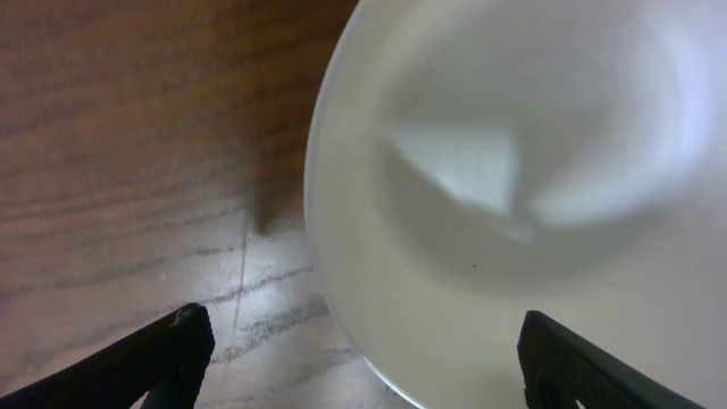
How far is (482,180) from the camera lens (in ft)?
0.368

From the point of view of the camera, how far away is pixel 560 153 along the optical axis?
11.0 centimetres

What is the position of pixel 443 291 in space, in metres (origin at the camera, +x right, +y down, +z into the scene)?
(0.028, 0.030, 0.123)

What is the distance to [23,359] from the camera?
13.6cm

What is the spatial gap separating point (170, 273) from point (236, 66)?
72 millimetres

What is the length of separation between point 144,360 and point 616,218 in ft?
0.438

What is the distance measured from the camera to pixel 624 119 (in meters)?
0.107

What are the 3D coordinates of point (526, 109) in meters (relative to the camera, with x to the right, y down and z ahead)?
(0.048, -0.027, 0.106)

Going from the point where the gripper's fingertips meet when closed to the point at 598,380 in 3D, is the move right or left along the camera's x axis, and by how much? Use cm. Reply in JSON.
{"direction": "right", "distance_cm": 4.2}

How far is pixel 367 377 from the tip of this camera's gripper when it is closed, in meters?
0.055

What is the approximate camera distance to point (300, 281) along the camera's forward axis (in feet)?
0.411

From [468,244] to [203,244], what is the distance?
0.086 meters

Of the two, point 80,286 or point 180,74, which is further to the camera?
point 80,286

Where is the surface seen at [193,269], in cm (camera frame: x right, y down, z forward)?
(-5.6, 2.3, 12.4)

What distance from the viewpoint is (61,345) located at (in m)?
0.134

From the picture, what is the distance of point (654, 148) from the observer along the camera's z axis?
108mm

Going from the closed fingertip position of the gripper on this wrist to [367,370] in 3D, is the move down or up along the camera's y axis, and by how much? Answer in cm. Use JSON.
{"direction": "down", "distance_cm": 2.8}

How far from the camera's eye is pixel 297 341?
133mm

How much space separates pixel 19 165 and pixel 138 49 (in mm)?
54

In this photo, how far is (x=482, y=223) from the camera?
0.381 feet

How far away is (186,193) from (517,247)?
10.7 centimetres

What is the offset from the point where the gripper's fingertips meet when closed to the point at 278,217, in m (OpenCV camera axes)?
(-0.026, -0.030, 0.023)

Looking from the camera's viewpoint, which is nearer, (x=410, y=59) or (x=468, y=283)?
(x=410, y=59)

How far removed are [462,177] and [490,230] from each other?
0.020 m

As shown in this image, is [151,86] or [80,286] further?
[80,286]
